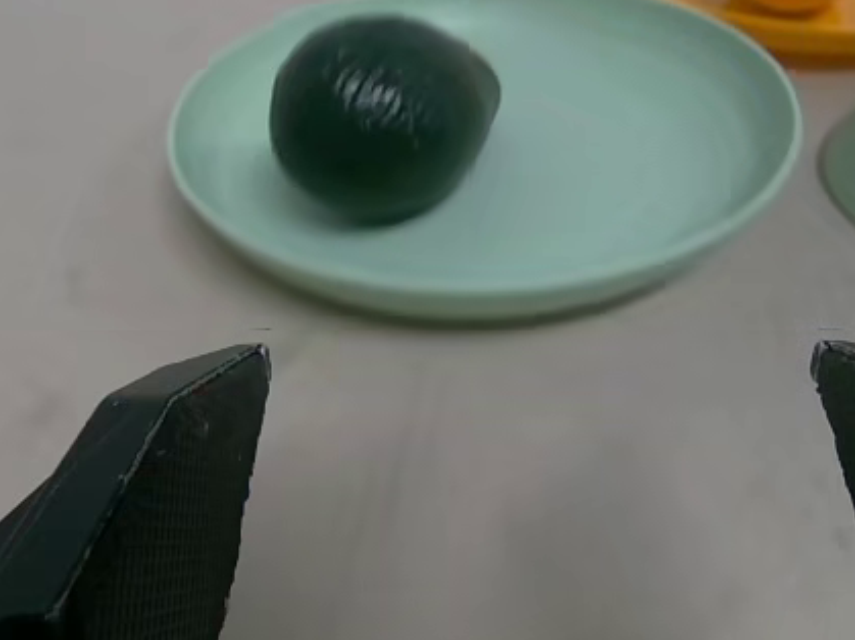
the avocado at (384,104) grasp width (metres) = 0.058
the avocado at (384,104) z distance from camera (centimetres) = 20.6
